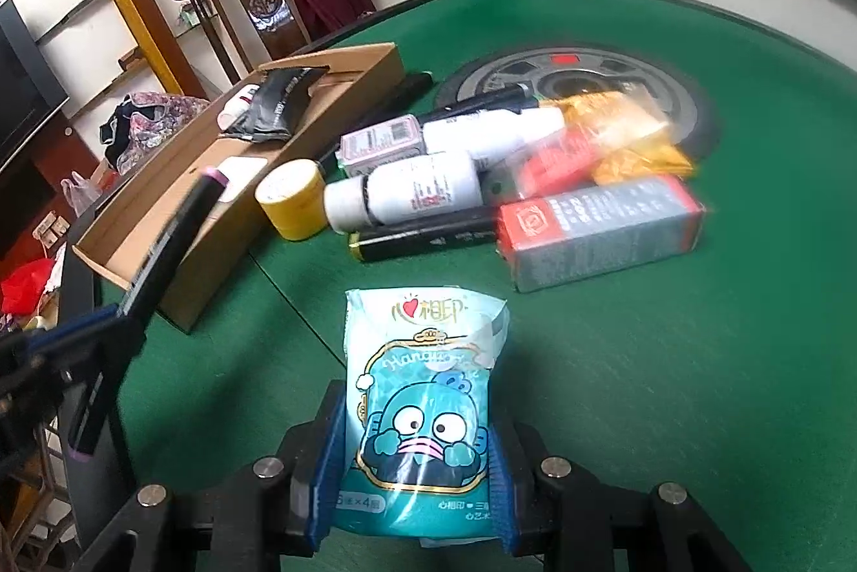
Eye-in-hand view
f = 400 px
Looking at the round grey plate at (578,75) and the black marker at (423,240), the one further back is the round grey plate.
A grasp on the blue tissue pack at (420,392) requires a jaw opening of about four centimetres.
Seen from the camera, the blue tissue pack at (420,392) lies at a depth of ten centimetres.
